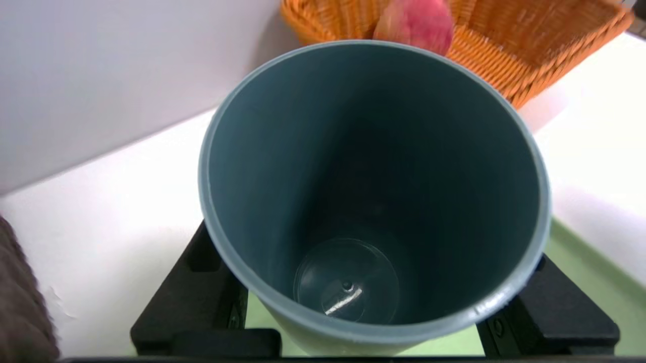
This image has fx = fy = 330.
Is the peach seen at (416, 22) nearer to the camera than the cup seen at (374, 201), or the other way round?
The cup.

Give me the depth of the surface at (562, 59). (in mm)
Approx. 239 millimeters.

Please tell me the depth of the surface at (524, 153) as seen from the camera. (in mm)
Approx. 81 millimeters.

